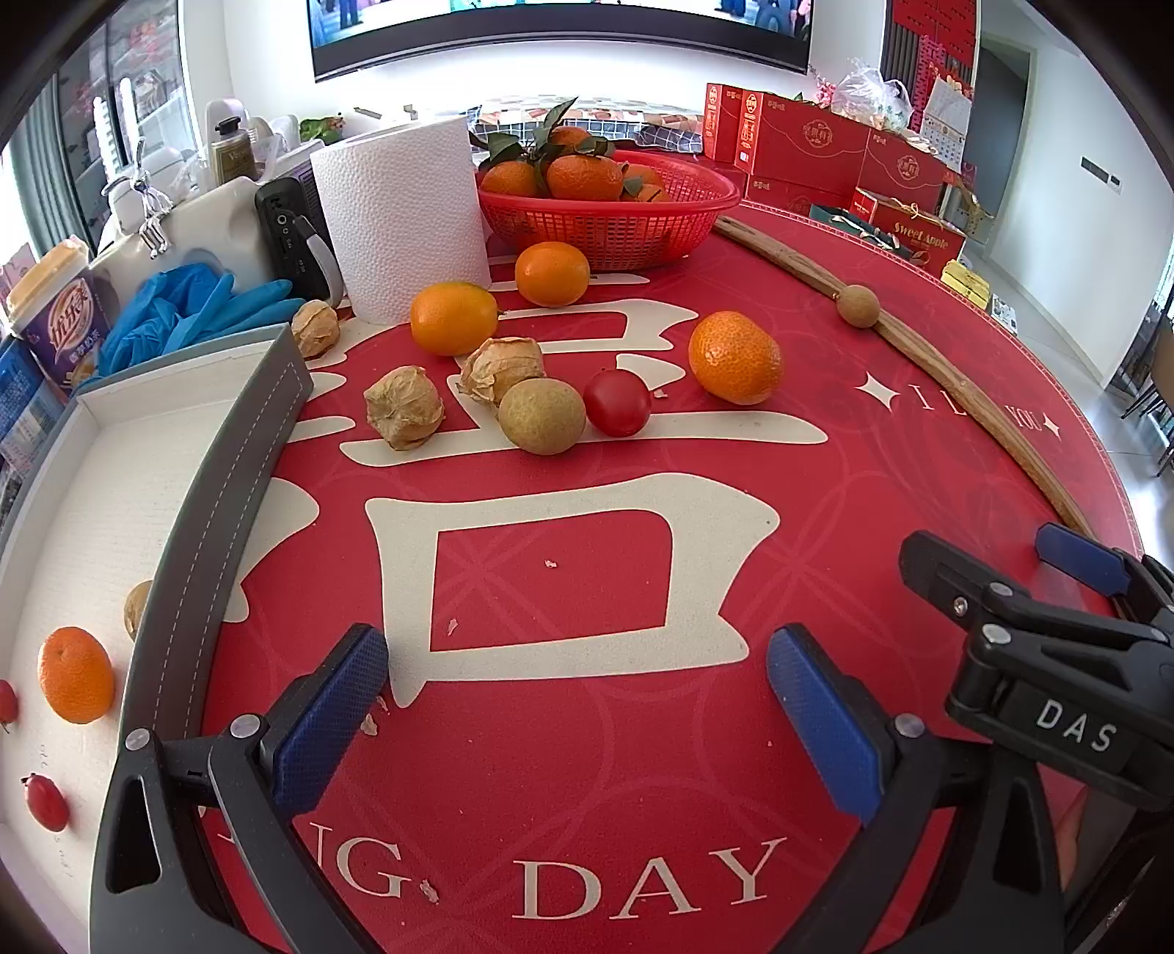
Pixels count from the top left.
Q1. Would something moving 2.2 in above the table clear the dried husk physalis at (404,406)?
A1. yep

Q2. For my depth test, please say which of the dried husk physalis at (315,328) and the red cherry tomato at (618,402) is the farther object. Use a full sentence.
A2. Of the dried husk physalis at (315,328) and the red cherry tomato at (618,402), the camera is farther from the dried husk physalis.

